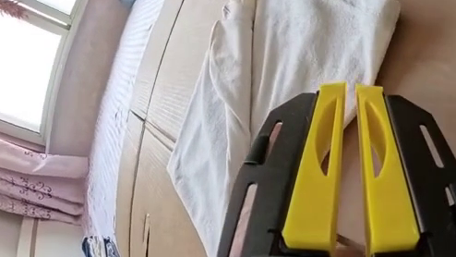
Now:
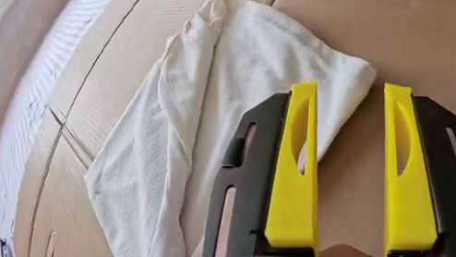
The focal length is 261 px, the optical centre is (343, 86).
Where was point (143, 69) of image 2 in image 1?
[202, 54]
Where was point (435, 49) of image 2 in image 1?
out of view
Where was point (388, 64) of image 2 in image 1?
out of view
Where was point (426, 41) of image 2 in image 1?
out of view
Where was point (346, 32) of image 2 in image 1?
out of view
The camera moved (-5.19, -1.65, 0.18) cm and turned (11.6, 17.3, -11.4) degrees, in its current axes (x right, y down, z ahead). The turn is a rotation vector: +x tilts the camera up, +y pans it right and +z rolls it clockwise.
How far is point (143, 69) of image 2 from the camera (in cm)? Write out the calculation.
Match in image 1: (202, 54)
Lens distortion: too large to triangulate
Depth by eye: about 40.8 cm
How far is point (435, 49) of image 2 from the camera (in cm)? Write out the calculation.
Match in image 1: out of view, so can't triangulate
Depth by eye: about 29.0 cm
